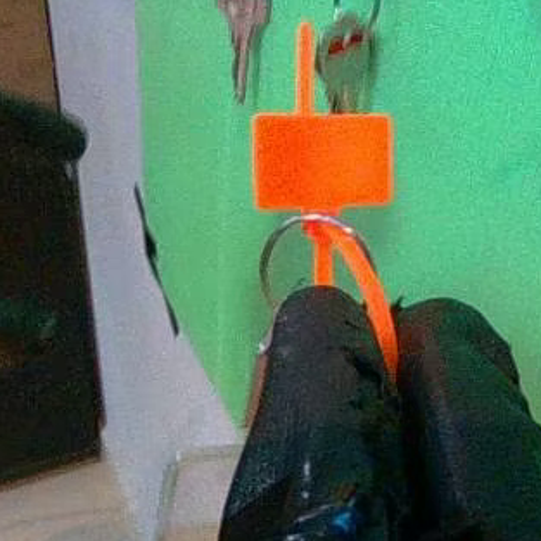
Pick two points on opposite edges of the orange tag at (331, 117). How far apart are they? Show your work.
Physical size ≈ 2.3 cm
Opposite edges: (254, 117), (389, 117)
Size in the image = 389 - 254 = 135 px
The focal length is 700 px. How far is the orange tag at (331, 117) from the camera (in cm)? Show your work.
Depth = focal length * physical size / size in the image = 700 * 2.3 / 135 = 11.9 cm
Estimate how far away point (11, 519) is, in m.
0.92
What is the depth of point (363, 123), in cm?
11.7
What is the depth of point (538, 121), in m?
0.14
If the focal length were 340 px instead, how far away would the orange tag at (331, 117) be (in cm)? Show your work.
Depth = focal length * physical size / size in the image = 340 * 2.3 / 135 = 5.8 cm
